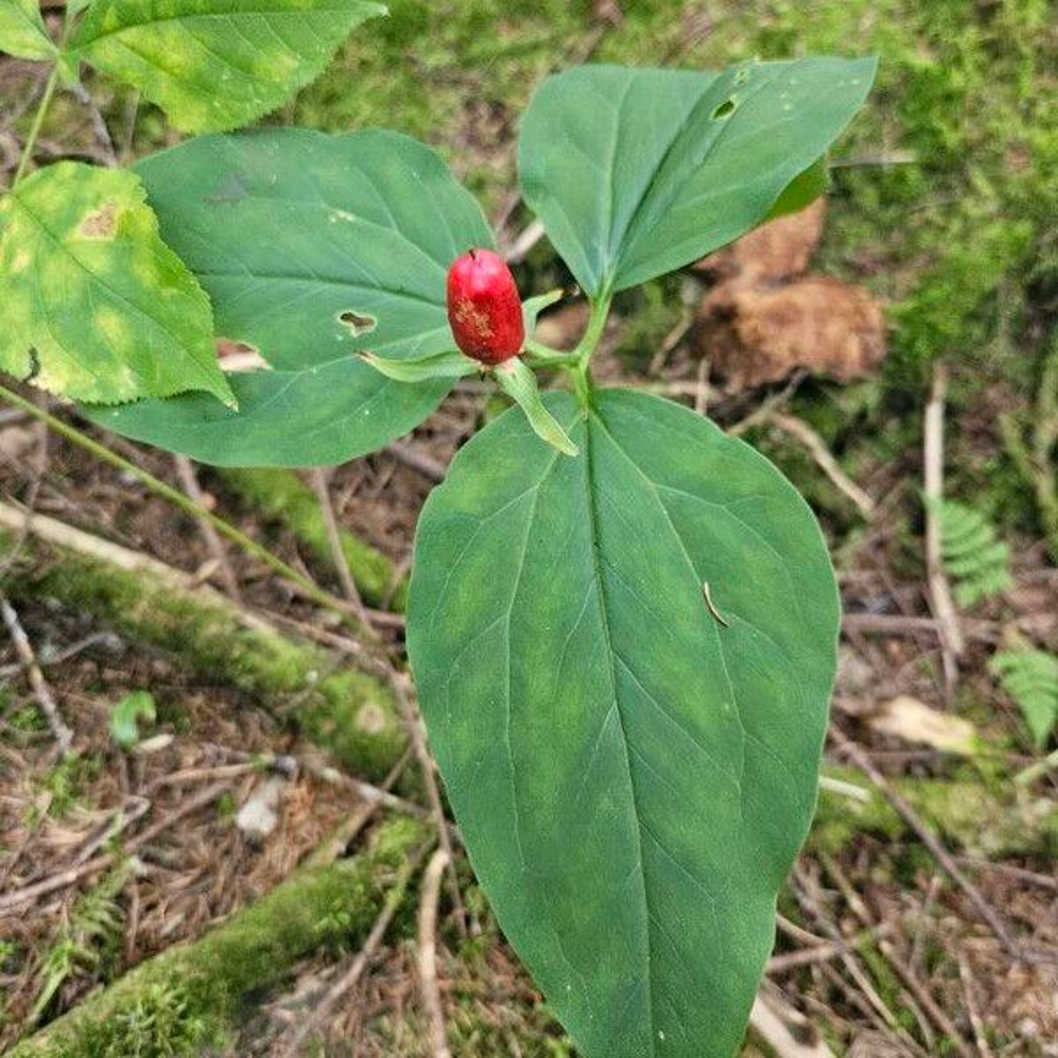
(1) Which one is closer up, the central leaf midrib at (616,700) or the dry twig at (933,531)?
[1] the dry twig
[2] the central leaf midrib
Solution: 2
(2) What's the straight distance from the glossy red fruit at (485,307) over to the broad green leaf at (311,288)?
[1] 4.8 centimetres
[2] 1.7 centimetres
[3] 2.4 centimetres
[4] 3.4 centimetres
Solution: 1
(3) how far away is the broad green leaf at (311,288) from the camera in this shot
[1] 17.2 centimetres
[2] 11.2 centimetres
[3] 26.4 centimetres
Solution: 3
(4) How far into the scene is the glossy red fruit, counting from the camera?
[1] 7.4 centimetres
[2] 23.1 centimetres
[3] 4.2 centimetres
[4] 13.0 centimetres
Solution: 2
